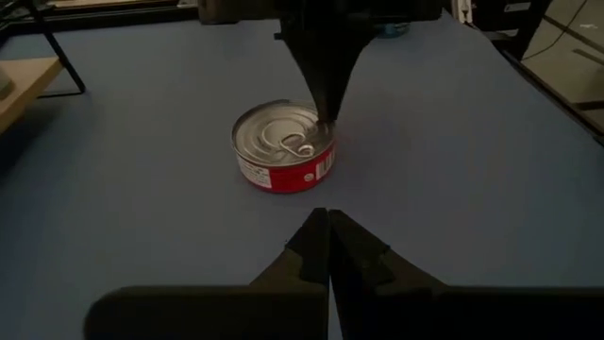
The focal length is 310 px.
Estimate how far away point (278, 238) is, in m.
0.216
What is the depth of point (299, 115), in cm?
25.8
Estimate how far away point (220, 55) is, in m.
0.415
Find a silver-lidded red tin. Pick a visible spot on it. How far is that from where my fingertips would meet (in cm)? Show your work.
Where the fingertips would meet: at (332, 226), depth ~ 11.0 cm
Silver-lidded red tin: at (284, 145), depth ~ 23.6 cm
Forward = object depth - fingertip depth = 23.6 - 11.0 = 12.6 cm
Right of the fingertips ~ -2.5 cm
Down from the fingertips ~ -4.0 cm
Total distance = sqrt(forward**2 + right**2 + down**2) = sqrt(12.6**2 + (-2.5)**2 + (-4.0)**2) = 13.5 cm
